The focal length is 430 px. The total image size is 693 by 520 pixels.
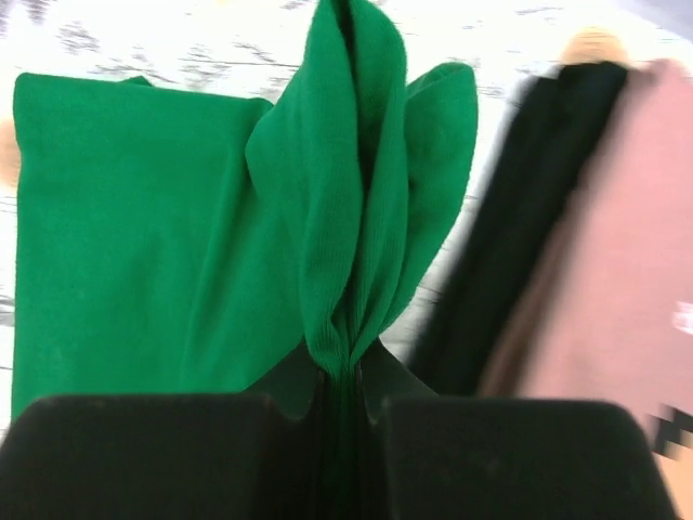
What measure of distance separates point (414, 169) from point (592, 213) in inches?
3.82

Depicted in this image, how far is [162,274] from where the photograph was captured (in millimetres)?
201

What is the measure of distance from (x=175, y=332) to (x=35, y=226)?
0.271 feet

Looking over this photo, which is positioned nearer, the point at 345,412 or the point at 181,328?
the point at 345,412

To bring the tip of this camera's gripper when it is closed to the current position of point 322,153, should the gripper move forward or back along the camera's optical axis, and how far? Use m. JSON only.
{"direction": "back", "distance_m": 0.050}

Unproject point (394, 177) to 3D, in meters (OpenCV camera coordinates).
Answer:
(0.012, -0.022, 0.105)

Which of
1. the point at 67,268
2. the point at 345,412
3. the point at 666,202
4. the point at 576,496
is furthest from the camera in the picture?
the point at 67,268

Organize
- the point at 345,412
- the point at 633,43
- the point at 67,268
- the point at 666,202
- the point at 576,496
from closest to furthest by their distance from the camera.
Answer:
the point at 576,496, the point at 345,412, the point at 666,202, the point at 67,268, the point at 633,43

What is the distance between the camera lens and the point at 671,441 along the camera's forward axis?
18.2 cm

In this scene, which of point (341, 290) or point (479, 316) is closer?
point (341, 290)

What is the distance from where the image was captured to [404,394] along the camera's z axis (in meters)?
0.08

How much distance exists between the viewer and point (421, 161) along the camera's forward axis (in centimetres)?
11.2

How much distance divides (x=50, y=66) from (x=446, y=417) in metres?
0.25

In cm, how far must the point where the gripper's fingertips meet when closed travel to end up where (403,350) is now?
9.1

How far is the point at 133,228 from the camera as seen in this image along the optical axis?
0.20m

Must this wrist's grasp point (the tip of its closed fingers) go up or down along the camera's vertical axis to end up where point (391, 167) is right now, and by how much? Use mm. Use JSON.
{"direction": "up", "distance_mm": 43}

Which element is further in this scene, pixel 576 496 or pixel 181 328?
pixel 181 328

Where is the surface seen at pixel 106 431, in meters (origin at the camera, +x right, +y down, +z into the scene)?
(-0.018, 0.013, 0.032)

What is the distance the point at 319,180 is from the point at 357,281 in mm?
25

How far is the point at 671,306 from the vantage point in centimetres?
18.2

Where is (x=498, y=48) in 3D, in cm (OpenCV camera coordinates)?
(7.8, -11.1, 21.7)

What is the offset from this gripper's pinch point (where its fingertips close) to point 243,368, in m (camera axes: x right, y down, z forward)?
(-0.045, 0.027, 0.040)

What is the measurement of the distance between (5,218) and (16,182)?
19 millimetres

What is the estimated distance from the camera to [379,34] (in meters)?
0.11

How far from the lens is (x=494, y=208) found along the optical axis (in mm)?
219

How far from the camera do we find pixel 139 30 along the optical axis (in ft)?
0.67

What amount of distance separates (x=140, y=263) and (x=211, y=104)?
82 mm
